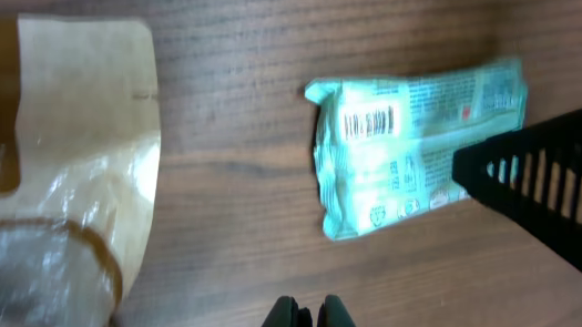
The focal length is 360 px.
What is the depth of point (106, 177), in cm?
13.2
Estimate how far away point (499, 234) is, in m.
0.255
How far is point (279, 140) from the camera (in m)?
0.178
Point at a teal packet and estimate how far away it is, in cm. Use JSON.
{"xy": [396, 124], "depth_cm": 17.1}
